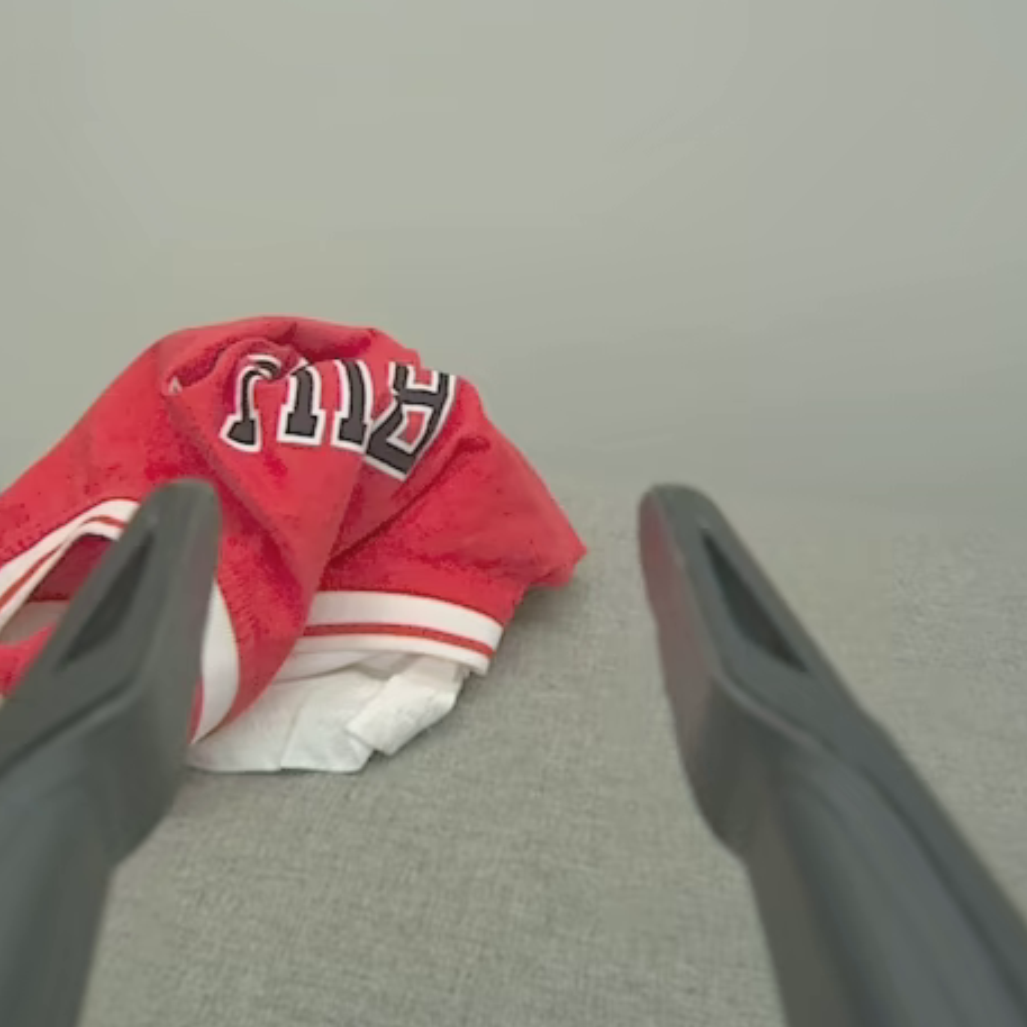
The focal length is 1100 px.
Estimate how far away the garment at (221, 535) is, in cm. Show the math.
Real size ≈ 14.1 cm
Opposite edges: (93, 407), (417, 731)
Size in the image = √((417 − 93)² + (731 − 407)²) = 458 px
Depth = focal length × real size ÷ size in the image = 1100 × 14.1 ÷ 458 = 33.9 cm
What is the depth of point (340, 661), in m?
0.32
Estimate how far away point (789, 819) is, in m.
0.07
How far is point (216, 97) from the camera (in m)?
0.77
